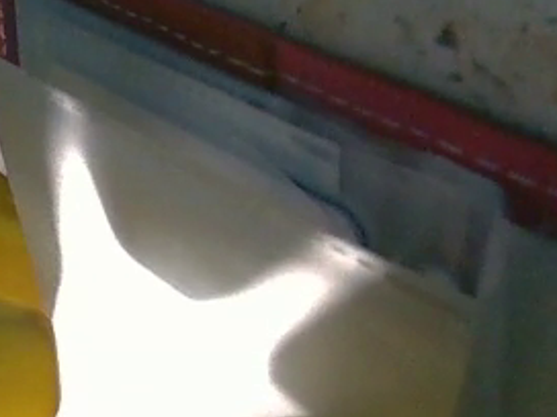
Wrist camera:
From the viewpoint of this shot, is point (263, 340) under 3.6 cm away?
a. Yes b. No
b
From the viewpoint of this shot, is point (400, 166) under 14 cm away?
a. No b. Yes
b
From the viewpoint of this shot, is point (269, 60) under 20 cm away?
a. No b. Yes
b
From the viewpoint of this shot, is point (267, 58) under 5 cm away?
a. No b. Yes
a
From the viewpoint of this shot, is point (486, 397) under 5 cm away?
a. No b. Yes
a
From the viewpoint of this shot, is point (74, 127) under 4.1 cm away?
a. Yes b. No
b
